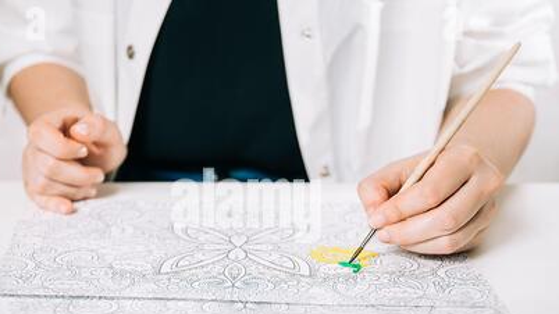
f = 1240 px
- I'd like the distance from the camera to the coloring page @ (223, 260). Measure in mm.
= 747
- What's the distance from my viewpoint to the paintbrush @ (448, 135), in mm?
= 742
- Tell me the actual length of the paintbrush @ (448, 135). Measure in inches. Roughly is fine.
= 7
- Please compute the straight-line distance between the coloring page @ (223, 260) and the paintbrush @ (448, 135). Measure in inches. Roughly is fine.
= 6
